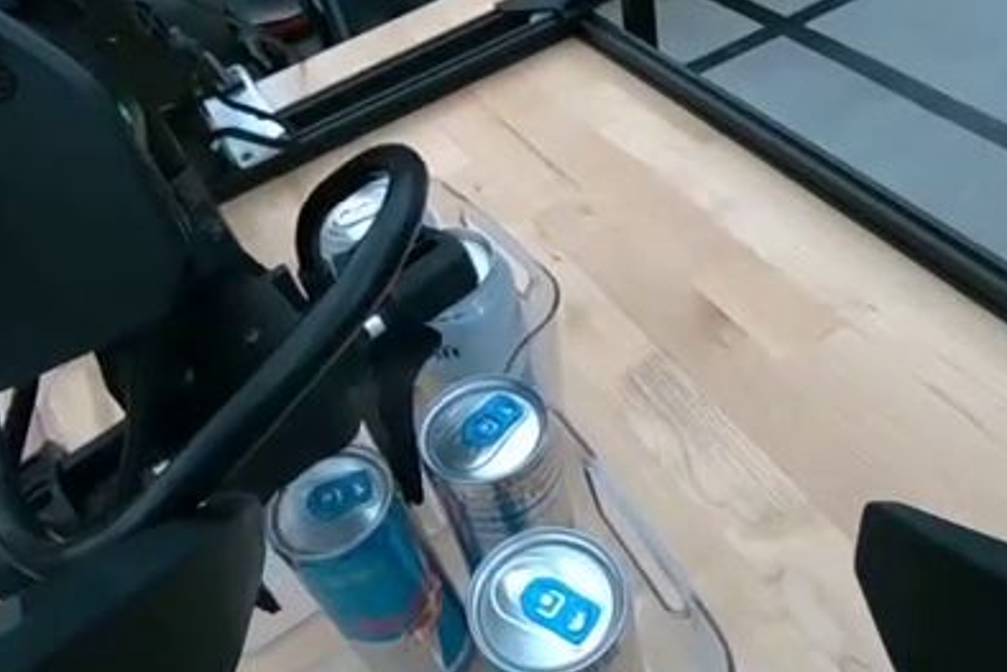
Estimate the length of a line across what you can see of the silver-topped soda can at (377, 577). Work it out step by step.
Physical span ≈ 4.5 cm
Opposite edges: (322, 608), (427, 550)
Apparent span = √((427 − 322)² + (608 − 550)²) = 120 px
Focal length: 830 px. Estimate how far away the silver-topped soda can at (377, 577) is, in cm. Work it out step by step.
Depth = focal length × physical span ÷ apparent span = 830 × 4.5 ÷ 120 = 31.1 cm
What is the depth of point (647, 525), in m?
0.429
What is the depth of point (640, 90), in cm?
69.0
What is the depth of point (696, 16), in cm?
243.9
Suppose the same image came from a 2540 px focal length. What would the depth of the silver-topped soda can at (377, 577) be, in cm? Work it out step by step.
Depth = focal length × physical span ÷ apparent span = 2540 × 4.5 ÷ 120 = 95.2 cm
